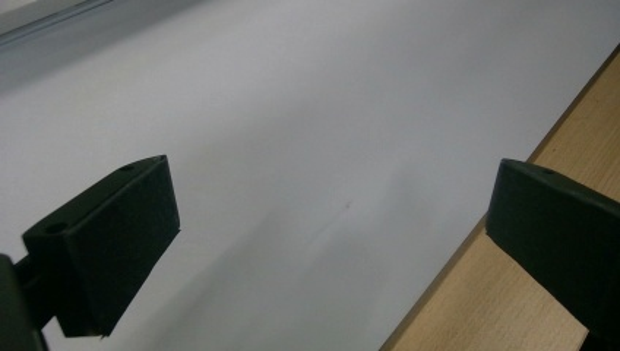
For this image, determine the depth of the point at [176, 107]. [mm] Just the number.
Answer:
163
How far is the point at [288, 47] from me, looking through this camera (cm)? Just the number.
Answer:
19.0
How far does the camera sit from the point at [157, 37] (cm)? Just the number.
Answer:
19.0
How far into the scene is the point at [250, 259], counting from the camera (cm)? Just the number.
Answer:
12.4
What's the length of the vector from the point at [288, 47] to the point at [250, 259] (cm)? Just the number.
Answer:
12.9
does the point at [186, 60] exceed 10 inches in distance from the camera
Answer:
No.
